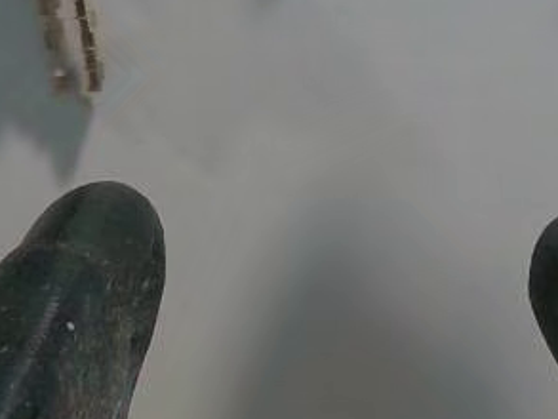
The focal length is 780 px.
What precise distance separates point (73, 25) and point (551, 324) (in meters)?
0.10

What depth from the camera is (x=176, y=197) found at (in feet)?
0.54

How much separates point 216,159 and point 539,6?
0.07m

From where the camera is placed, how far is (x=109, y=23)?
0.491 ft

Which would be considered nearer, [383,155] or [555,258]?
[555,258]

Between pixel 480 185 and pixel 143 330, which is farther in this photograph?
pixel 480 185

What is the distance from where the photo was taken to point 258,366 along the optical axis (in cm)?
18.0

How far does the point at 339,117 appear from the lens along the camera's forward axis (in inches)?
6.26

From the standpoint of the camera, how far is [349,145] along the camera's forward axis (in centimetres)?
16.1

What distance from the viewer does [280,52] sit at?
0.504ft

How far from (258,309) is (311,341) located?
0.049ft

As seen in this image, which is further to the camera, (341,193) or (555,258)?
(341,193)

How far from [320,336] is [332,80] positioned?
0.06 m

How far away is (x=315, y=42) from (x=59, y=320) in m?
0.10

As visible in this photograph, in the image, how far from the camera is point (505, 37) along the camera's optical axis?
15.5 centimetres

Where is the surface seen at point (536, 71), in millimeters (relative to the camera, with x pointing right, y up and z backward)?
(53, 29, -158)

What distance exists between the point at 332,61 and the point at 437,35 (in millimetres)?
22

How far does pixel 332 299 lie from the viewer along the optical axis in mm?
174

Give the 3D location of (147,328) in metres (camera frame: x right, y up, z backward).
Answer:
(-0.016, -0.014, -0.097)

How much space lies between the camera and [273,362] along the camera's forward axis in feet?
0.59

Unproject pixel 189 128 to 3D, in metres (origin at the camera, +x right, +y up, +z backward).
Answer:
(-0.018, 0.017, -0.158)
